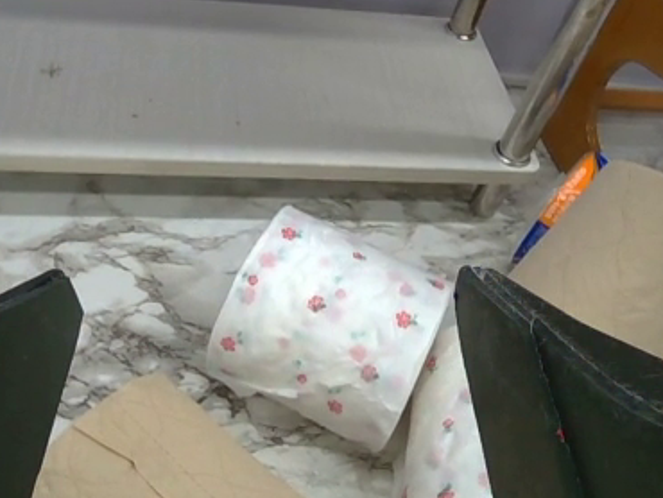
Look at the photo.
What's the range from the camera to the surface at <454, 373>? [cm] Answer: 40.0 cm
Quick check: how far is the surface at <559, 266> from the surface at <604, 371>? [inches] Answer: 12.4 in
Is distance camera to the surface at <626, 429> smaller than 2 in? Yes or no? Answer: no
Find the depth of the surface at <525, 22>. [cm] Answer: 69.0 cm
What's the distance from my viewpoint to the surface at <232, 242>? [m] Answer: 0.525 m
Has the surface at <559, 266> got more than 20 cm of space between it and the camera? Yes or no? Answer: yes
